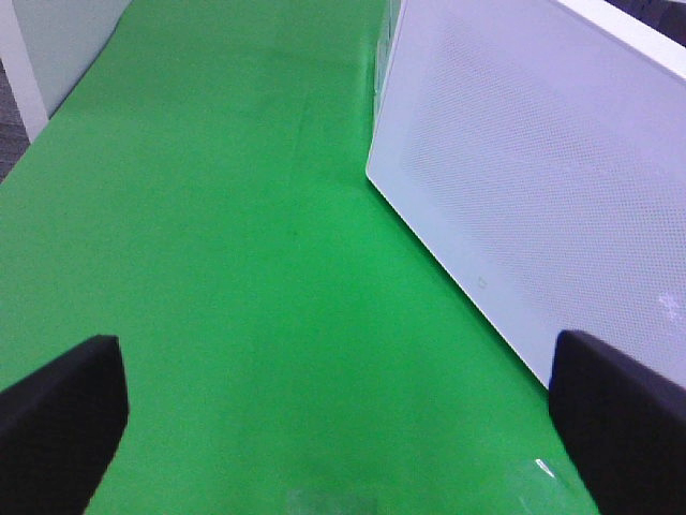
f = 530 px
**Where in the image can you see a white panel? If something is missing from the image, reply "absent".**
54,44

**Compute the depth of pixel 214,131 in camera coordinates. I need it in mm.**
approx. 576 mm

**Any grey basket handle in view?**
no

